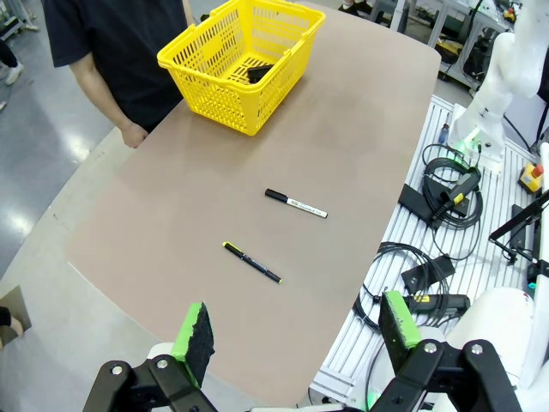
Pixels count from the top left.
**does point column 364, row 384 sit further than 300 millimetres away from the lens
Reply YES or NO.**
YES

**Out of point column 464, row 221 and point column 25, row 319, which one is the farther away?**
Point column 25, row 319

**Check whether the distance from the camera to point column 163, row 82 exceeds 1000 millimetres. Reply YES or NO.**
NO

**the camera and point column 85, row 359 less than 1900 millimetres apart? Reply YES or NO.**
YES

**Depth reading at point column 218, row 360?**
Approx. 507 millimetres

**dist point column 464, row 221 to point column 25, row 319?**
Approx. 2125 millimetres

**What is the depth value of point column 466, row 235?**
Approx. 768 millimetres

